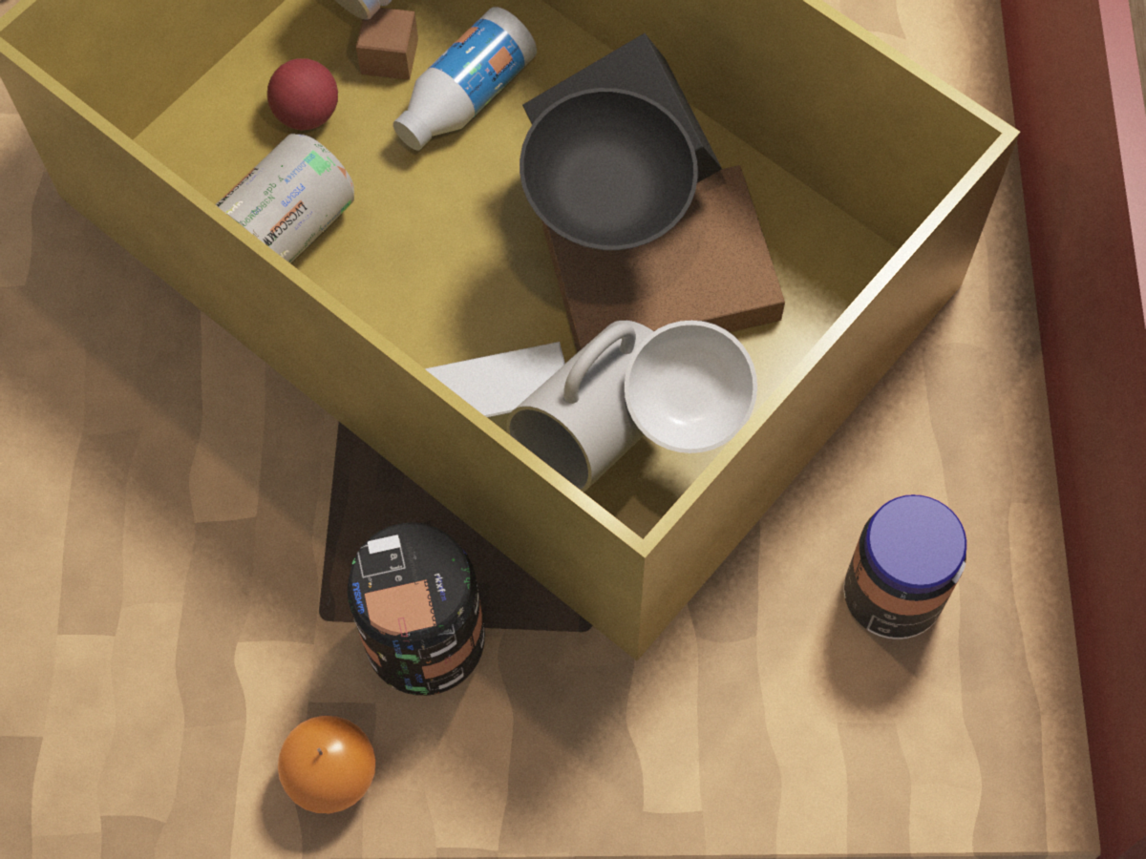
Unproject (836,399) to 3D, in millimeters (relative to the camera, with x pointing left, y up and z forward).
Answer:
(-188, 21, 1366)

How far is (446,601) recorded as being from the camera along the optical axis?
125.2cm

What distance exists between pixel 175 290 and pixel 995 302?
0.64 meters

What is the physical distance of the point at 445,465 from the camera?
133.6 centimetres

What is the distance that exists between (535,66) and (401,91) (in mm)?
112

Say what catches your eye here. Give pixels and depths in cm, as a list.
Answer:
- mug [583,408]: 132.3 cm
- bowl [608,169]: 140.3 cm

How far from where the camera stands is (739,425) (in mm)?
1329

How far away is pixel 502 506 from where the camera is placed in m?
1.31

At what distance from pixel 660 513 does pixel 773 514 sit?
0.08 meters

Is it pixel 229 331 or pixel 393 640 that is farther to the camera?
pixel 229 331

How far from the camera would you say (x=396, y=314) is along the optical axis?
1.49 m

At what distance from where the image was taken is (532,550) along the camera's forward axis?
1.35 m

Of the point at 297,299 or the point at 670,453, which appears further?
the point at 670,453

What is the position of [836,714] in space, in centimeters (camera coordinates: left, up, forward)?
(-18.7, -20.3, 136.0)

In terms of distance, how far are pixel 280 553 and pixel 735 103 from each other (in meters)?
0.50

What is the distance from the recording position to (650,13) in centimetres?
149.8

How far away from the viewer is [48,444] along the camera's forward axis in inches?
57.05

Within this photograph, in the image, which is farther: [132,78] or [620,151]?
[132,78]
